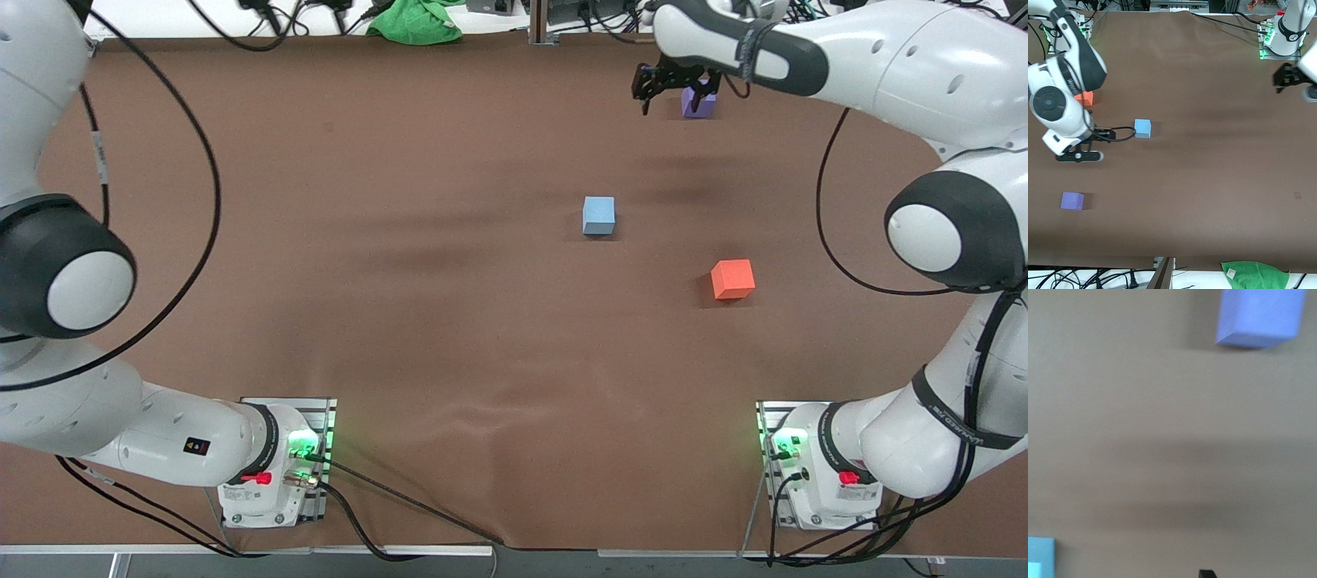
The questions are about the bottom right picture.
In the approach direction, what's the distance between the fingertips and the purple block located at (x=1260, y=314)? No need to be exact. 13 centimeters
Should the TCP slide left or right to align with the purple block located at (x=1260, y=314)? right
